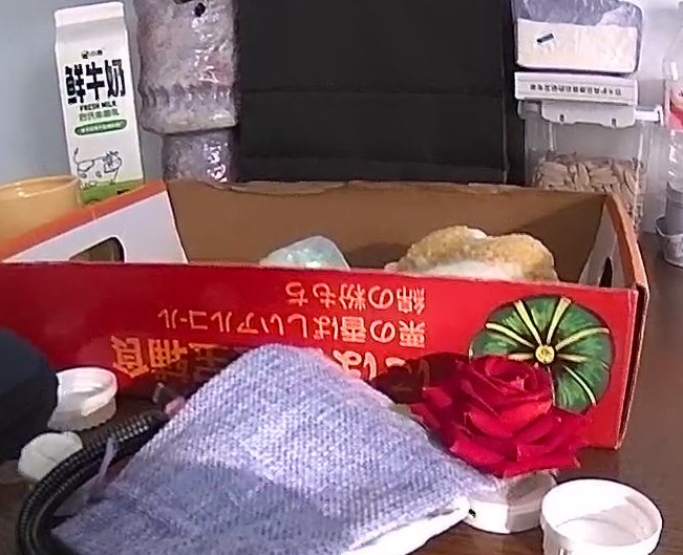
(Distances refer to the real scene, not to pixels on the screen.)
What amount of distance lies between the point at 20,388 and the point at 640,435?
25.5 cm

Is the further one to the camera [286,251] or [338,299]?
[286,251]

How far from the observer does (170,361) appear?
357 millimetres

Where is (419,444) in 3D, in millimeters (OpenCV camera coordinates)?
(26, 54, 251)

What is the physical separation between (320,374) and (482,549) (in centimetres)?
8.4

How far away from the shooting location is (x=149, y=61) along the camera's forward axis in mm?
745

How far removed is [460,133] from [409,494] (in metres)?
0.487

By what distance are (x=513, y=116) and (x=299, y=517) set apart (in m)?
0.513

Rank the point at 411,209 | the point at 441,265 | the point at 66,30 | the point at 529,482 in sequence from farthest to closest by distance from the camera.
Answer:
1. the point at 66,30
2. the point at 411,209
3. the point at 441,265
4. the point at 529,482

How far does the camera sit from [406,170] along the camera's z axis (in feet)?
2.276

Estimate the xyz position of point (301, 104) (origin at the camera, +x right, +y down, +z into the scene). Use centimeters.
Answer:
(-3.6, -16.3, 71.9)

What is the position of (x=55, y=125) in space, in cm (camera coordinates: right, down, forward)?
(-36.7, -20.9, 96.0)

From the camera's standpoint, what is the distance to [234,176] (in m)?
0.789

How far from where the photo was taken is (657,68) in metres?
0.681

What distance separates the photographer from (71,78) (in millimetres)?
717

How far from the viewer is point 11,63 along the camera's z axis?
37.82 inches

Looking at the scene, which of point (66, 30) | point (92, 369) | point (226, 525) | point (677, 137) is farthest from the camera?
point (66, 30)

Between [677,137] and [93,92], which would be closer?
[677,137]

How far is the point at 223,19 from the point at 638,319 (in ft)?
1.830

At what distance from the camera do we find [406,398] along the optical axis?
0.331 m

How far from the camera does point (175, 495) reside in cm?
22.5

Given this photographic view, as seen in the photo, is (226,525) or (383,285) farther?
(383,285)

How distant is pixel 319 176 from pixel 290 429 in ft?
1.629
